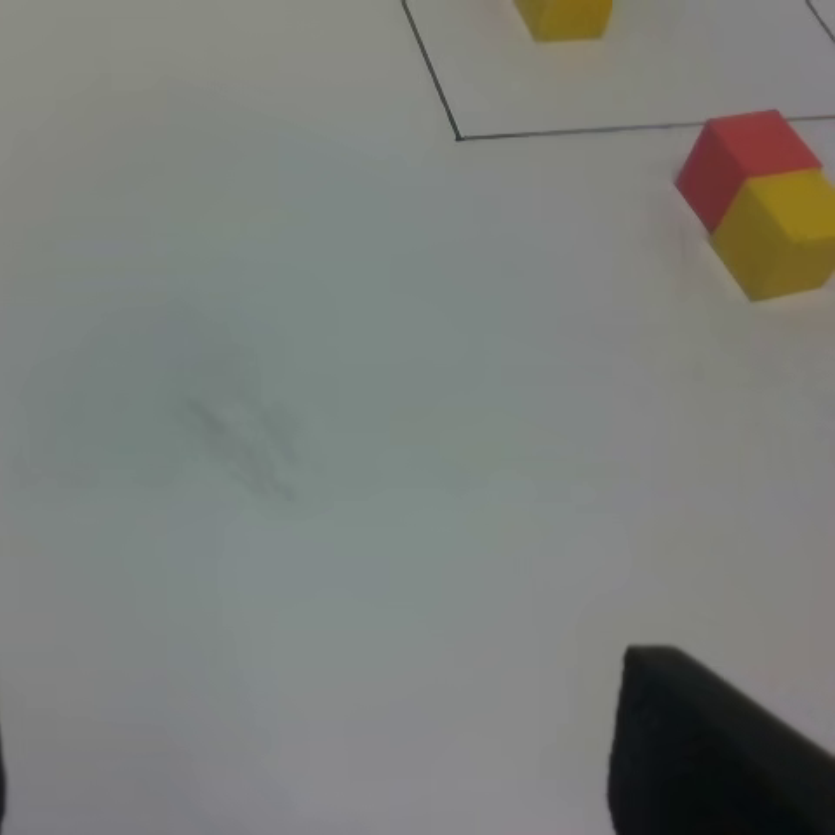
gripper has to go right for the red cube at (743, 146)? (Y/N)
Y

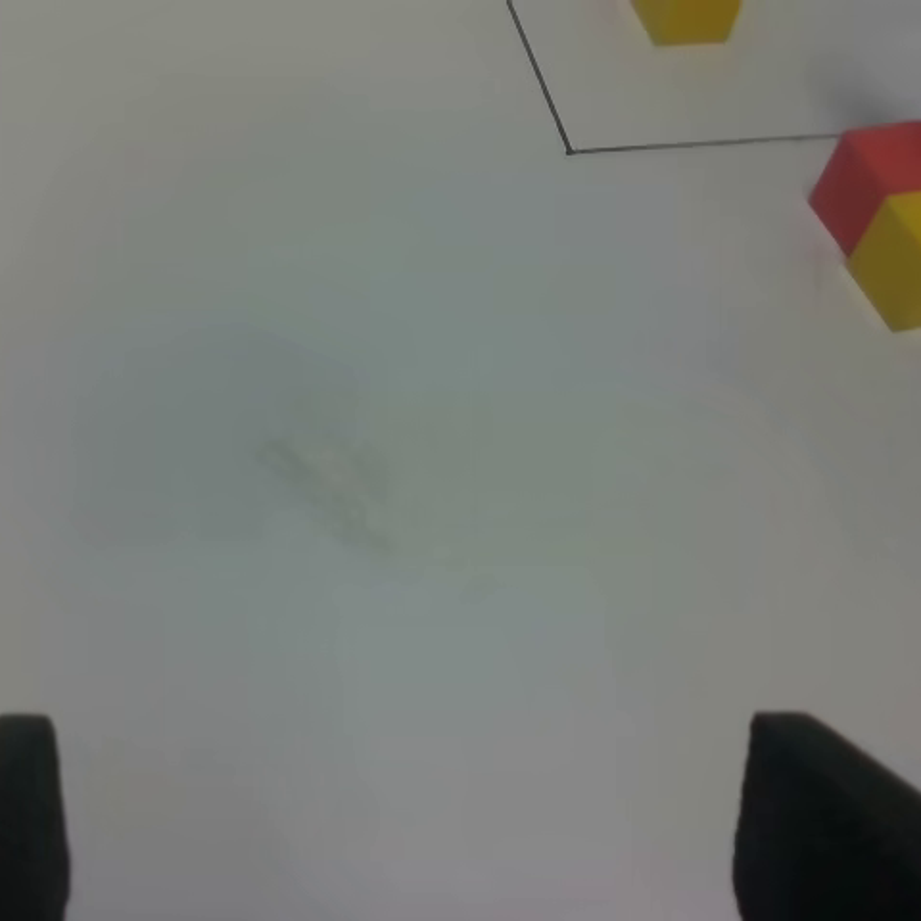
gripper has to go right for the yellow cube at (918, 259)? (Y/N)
Y

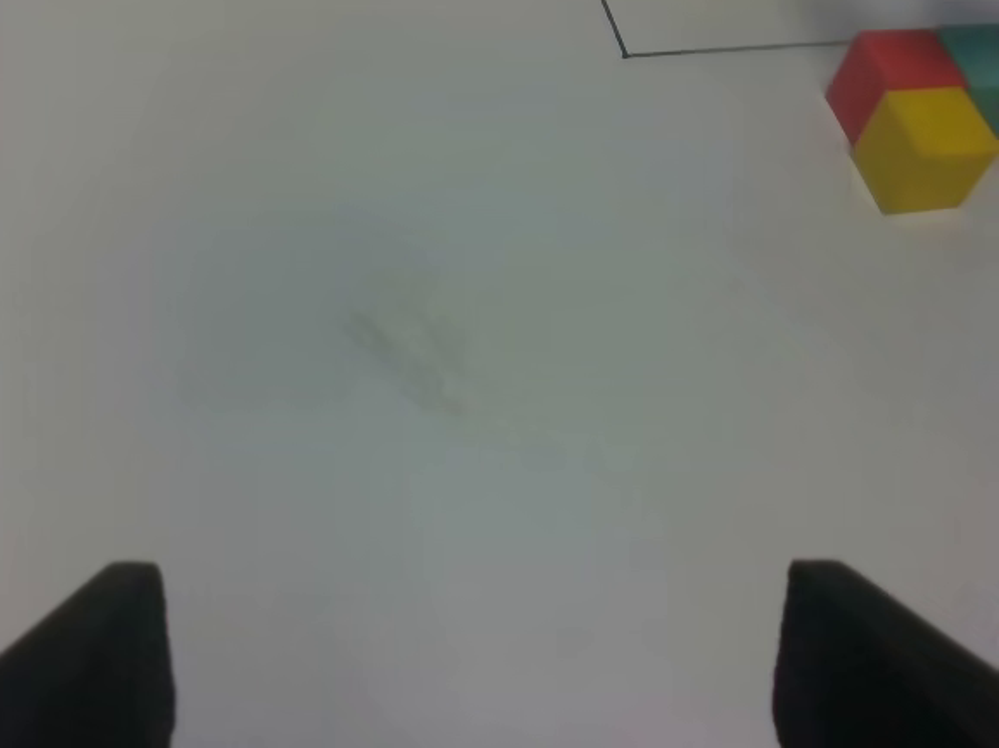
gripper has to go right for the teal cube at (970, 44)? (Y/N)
Y

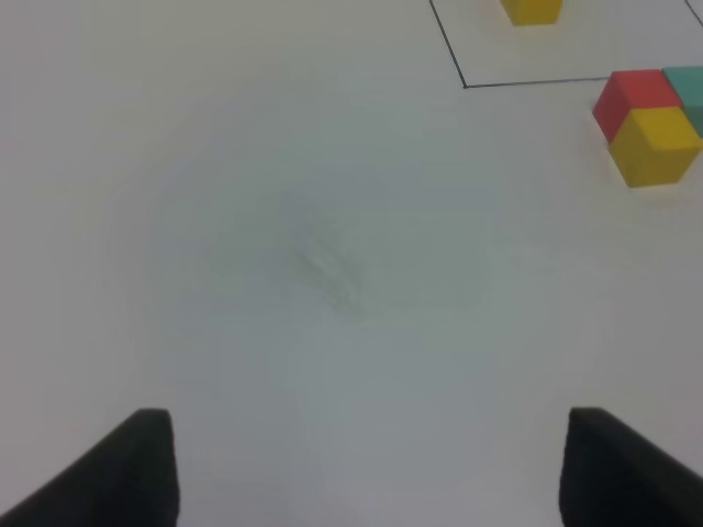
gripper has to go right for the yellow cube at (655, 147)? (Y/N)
Y

